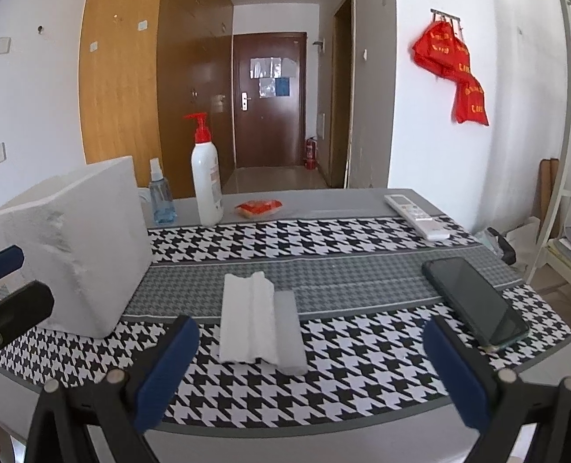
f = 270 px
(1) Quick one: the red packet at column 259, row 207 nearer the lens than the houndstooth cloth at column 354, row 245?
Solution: Nope.
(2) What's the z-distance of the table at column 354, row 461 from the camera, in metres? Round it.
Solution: About 0.13 m.
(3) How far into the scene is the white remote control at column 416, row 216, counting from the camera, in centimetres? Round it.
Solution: About 43 cm.
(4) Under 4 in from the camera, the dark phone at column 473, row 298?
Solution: Nope.
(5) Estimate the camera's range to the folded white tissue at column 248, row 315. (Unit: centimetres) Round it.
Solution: About 25 cm.
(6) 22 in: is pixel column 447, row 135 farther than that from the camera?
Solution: Yep.
